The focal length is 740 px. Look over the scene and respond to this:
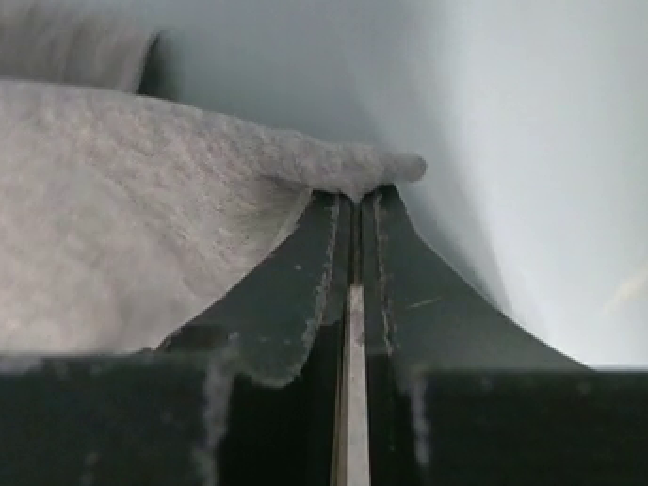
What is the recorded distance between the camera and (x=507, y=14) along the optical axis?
0.613ft

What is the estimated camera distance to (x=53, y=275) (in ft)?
0.704

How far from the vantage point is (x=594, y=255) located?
0.206 meters

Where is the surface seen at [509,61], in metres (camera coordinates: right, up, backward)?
(0.049, 0.048, -0.191)

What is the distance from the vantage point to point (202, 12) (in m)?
0.200

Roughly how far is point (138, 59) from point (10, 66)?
0.131ft

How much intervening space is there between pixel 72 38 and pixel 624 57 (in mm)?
150

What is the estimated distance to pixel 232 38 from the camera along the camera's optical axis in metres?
0.199

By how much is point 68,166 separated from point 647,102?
6.26 inches

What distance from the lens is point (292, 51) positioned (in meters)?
0.198

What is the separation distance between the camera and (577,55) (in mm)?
188

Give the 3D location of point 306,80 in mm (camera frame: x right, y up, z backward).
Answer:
(-6, 45, -200)

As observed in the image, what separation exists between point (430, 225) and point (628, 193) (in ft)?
0.182

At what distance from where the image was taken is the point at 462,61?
0.193 m

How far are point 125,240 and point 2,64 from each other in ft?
0.201

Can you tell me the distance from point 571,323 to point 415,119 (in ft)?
0.248

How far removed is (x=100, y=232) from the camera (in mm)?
210

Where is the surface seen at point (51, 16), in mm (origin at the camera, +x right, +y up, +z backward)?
(-76, 63, -200)
